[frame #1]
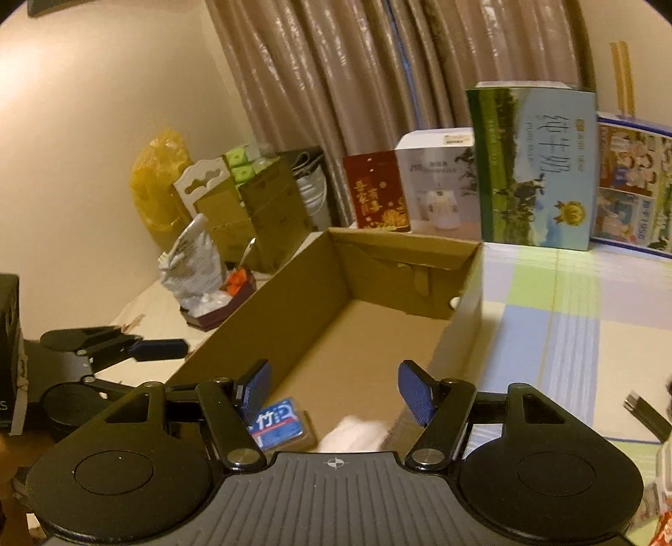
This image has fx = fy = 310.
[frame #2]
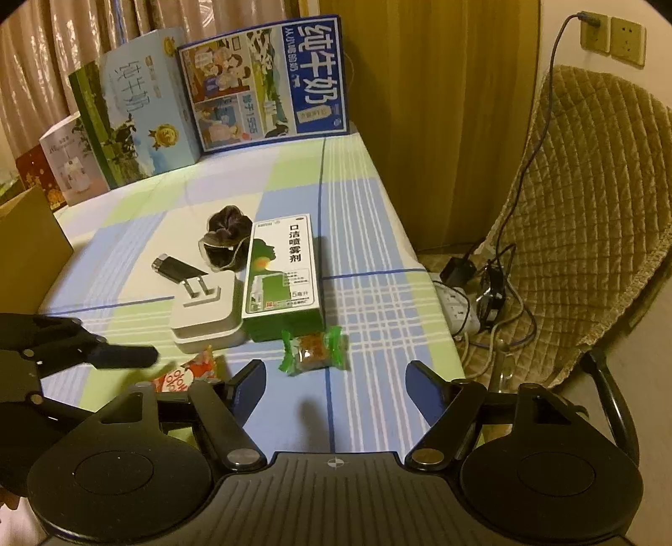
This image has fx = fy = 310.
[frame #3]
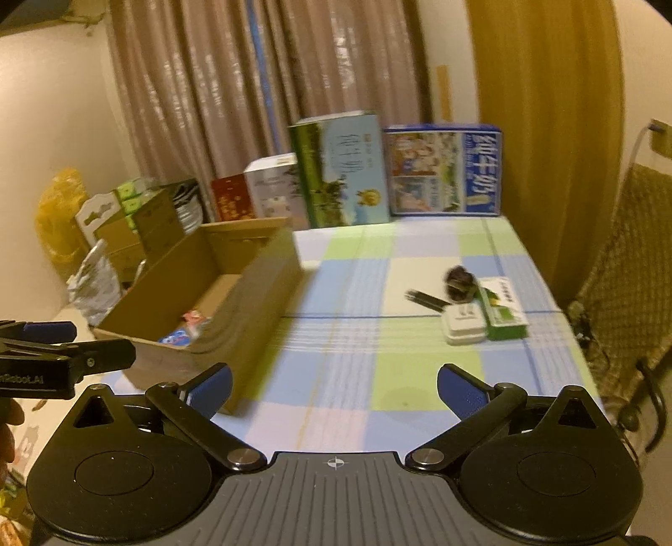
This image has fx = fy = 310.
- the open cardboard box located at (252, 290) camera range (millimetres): 439
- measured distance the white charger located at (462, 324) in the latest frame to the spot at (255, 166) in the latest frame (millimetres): 609
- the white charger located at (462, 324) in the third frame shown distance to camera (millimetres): 422
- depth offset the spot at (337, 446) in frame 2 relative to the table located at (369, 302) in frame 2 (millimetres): -78
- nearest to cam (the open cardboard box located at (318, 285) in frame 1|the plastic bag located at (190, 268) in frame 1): open cardboard box
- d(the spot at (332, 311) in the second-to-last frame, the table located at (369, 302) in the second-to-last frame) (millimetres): 31
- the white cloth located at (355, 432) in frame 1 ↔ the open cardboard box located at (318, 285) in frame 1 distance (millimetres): 203
